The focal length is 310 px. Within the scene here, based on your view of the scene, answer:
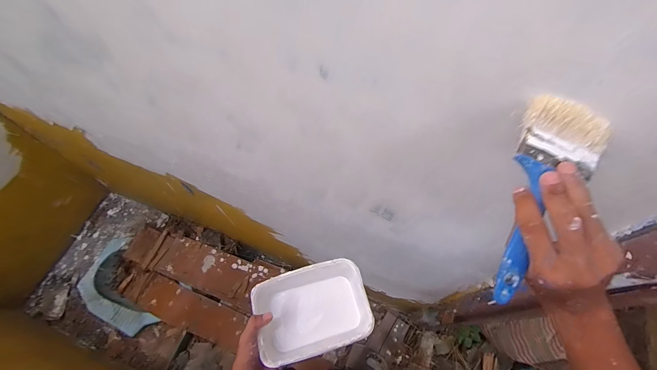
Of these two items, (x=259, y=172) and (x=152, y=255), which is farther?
(x=152, y=255)

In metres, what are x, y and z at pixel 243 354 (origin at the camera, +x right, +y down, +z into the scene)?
(-0.125, 0.248, 0.449)

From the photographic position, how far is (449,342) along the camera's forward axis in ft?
4.437

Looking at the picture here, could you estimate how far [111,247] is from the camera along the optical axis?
1468mm

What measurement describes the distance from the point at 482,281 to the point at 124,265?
1.542m

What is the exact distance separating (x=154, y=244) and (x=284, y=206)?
101.4cm

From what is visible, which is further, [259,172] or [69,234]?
[69,234]

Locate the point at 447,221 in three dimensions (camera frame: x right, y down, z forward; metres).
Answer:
(0.215, 0.066, 0.554)

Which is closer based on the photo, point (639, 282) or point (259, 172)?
point (639, 282)

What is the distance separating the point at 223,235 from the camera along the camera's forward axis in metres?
1.437

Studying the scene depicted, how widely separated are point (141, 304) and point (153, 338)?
0.554ft

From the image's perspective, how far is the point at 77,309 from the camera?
1.400 m

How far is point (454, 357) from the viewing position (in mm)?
1353

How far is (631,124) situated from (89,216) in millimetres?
1938

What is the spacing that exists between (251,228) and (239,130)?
89.2cm

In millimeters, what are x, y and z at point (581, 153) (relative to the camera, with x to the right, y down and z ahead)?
(233, -29, 283)

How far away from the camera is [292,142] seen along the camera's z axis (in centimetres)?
53.4

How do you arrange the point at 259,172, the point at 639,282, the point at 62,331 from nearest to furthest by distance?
the point at 639,282 < the point at 259,172 < the point at 62,331

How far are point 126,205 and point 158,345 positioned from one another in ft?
2.355

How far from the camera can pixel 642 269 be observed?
356 mm

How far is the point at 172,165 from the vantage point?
88.9cm

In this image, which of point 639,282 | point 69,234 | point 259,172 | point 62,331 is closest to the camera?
point 639,282

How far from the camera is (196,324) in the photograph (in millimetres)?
1361
